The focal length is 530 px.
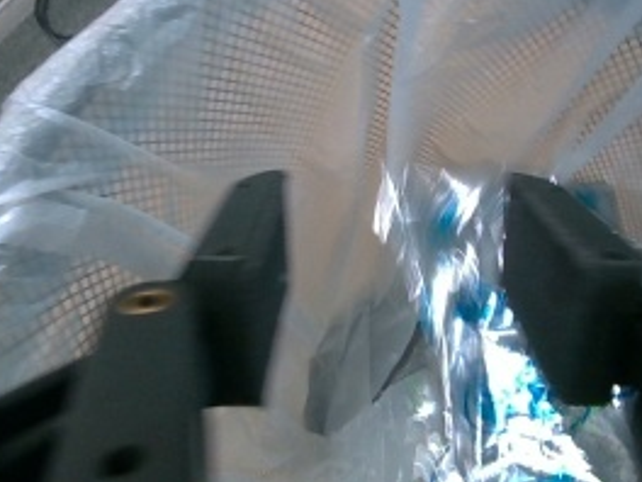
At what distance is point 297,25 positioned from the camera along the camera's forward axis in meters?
0.149

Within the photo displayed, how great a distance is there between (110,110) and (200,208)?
0.040 meters

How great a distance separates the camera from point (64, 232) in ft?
0.399

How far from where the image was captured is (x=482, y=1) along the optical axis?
0.150 meters

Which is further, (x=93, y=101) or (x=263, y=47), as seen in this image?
(x=263, y=47)

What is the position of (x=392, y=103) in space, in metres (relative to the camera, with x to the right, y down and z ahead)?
(0.026, -0.049, 0.186)

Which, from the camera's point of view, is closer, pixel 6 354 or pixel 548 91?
pixel 6 354

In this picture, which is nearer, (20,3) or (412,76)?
(412,76)

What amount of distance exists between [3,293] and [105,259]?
25 mm

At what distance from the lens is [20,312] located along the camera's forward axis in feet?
0.376

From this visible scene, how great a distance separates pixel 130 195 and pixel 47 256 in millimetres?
25

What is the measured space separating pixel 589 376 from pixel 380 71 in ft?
0.405

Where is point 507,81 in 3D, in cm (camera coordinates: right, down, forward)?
(6.5, -5.5, 17.7)

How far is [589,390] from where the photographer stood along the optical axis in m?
0.079

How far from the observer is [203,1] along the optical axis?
5.15 inches

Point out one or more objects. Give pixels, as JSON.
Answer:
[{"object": "clear bin liner", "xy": [480, 66]}]

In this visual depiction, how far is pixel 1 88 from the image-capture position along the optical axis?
4.551ft

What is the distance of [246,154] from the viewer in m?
0.168
